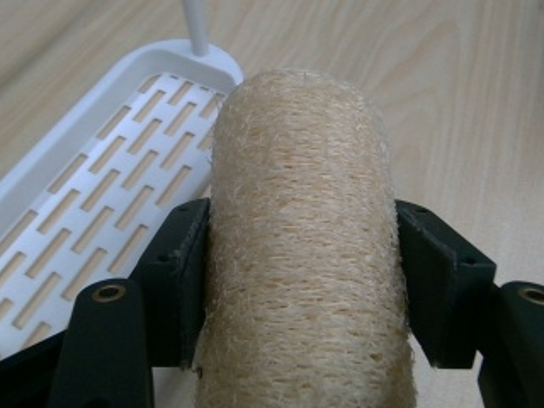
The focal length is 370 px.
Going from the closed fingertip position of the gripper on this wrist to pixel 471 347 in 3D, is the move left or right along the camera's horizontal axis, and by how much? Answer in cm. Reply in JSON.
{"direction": "right", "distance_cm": 3.1}

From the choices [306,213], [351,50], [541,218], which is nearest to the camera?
[306,213]

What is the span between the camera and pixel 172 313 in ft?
0.219

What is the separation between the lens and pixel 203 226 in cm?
8.3

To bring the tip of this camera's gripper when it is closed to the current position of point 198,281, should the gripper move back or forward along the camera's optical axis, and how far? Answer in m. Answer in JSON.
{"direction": "back", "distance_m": 0.039}

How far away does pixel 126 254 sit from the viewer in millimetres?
143

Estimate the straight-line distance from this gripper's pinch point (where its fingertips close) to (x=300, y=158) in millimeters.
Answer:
48

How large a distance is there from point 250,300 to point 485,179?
14.3 cm

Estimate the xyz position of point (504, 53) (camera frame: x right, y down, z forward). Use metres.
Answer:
(0.125, -0.081, 0.200)

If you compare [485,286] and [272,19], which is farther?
[272,19]

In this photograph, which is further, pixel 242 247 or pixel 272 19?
pixel 272 19

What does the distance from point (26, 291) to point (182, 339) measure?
103mm

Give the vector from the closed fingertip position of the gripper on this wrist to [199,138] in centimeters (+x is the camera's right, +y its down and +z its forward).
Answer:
(-4.1, -3.8, 5.6)

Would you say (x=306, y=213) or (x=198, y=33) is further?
(x=198, y=33)

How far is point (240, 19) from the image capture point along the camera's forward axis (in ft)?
0.692

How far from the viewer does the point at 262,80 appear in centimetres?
7.7

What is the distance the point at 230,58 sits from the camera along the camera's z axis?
0.569 feet

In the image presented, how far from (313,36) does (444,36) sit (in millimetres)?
73

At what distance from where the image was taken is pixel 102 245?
0.145 metres

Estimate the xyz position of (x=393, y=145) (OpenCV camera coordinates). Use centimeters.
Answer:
(5.6, -2.7, 17.1)

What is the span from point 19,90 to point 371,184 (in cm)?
19.4

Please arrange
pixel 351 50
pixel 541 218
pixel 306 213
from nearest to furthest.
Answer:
pixel 306 213 → pixel 541 218 → pixel 351 50

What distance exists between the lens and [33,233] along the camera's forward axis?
147mm

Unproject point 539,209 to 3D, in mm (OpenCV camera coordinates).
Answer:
(112, 3, 156)

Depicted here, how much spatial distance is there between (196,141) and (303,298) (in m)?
0.124

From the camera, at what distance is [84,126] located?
0.163 meters

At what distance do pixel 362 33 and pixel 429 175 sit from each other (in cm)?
9.6
